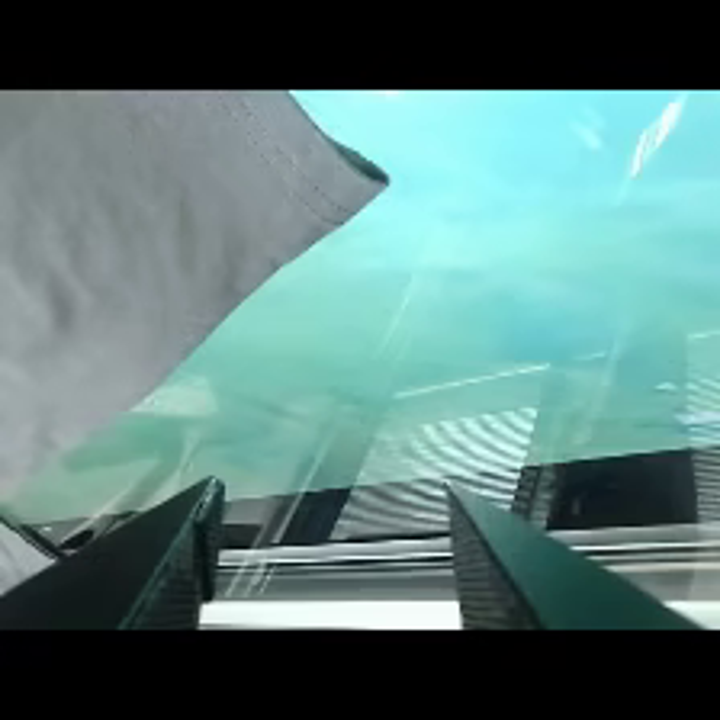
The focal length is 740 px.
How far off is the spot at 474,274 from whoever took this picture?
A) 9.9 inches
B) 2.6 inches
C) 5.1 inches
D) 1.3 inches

A) 9.9 inches

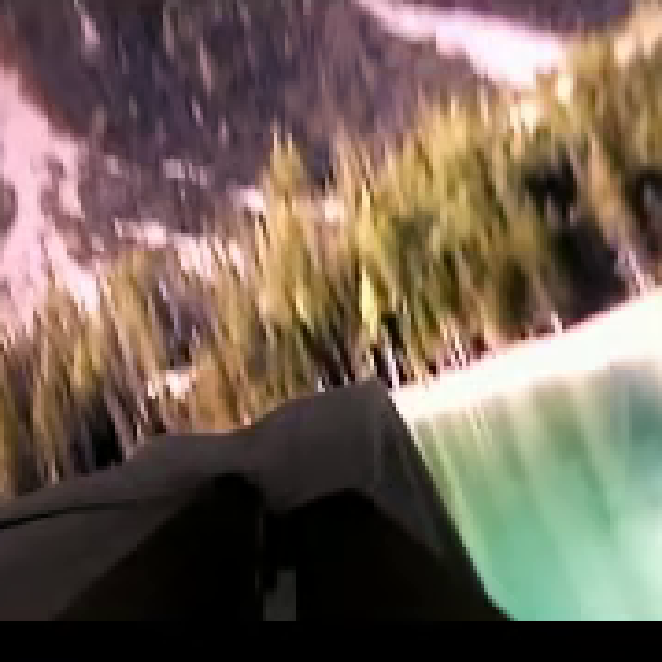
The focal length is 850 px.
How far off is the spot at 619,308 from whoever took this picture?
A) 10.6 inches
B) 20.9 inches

A) 10.6 inches

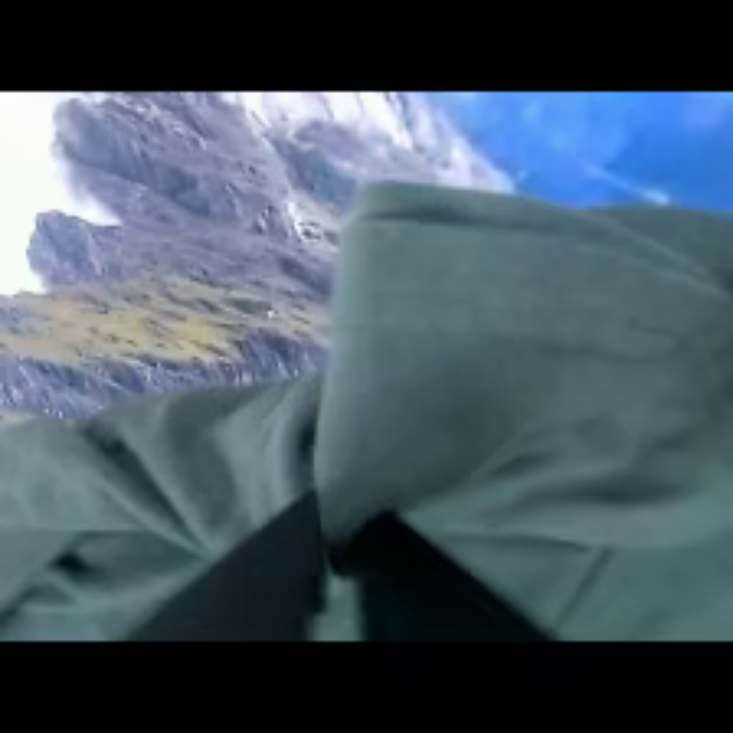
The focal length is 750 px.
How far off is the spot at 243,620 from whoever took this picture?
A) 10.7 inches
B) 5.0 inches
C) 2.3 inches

B) 5.0 inches

